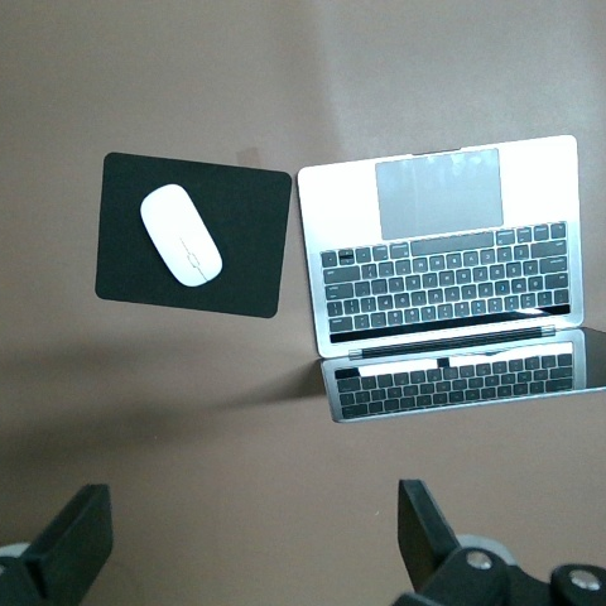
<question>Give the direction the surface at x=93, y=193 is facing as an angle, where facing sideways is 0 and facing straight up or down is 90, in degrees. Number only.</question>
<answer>90</answer>
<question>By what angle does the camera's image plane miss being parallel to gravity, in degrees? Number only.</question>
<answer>83</answer>
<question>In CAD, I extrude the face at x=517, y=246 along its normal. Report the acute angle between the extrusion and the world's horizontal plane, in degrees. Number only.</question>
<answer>89</answer>
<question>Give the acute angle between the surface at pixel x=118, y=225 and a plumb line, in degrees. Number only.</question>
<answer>90</answer>
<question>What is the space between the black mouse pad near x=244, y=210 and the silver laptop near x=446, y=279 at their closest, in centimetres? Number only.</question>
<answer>0.9</answer>
